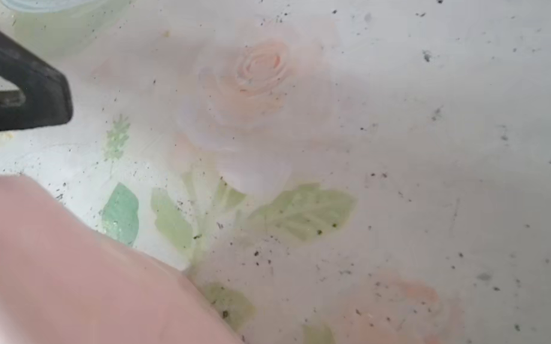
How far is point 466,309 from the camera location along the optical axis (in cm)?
18.7

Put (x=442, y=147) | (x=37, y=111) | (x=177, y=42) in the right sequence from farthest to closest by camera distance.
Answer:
(x=177, y=42) > (x=442, y=147) > (x=37, y=111)

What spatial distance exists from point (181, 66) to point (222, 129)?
6.3 cm

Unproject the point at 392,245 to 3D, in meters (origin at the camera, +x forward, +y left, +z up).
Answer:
(0.202, -0.049, -0.031)

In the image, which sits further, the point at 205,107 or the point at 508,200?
the point at 205,107

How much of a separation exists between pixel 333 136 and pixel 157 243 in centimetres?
11.6

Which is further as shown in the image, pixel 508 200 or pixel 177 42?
pixel 177 42

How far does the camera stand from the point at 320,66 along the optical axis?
0.803ft

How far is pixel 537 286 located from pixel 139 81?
0.244 m

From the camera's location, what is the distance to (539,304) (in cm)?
18.3

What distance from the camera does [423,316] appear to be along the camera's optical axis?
19.0cm

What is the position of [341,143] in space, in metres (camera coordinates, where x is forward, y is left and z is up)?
(0.225, -0.031, 0.014)

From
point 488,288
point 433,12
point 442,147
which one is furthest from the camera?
point 433,12

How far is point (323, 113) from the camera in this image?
234 mm

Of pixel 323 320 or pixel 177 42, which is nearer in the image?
pixel 323 320

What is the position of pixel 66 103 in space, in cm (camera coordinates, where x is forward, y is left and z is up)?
(10.3, 5.9, 1.8)

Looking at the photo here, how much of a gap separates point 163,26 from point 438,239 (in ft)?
0.738

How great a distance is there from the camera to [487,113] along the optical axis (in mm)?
212

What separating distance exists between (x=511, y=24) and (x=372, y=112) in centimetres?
6.9

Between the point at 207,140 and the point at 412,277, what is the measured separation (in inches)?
5.03

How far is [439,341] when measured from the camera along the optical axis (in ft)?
0.608

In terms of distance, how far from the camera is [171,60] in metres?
0.283

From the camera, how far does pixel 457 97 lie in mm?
218
